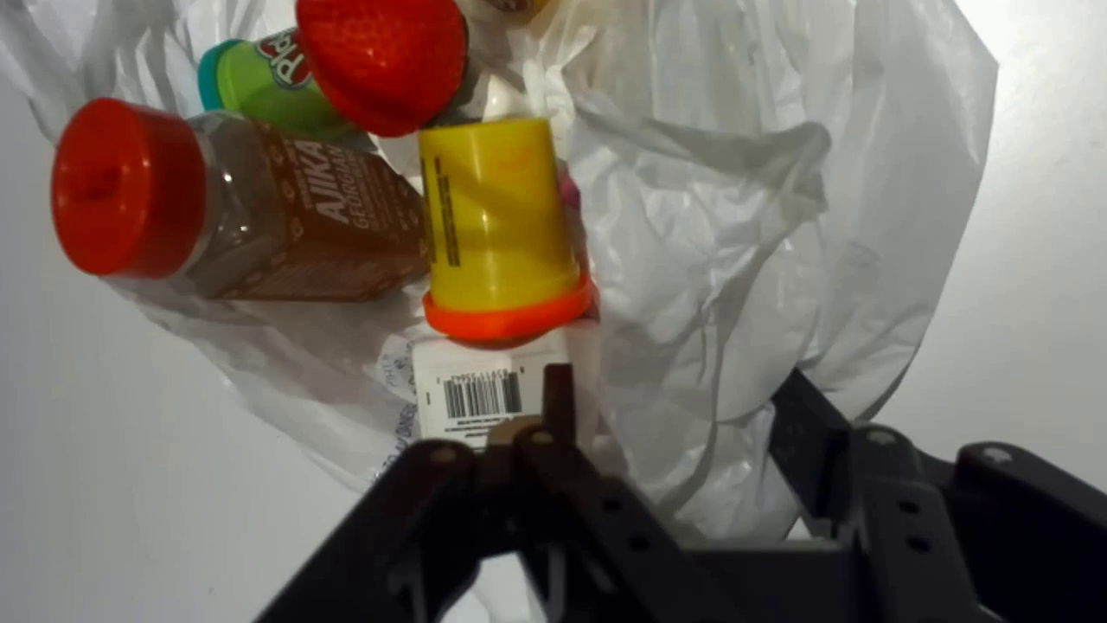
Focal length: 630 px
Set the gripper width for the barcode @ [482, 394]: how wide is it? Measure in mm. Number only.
13

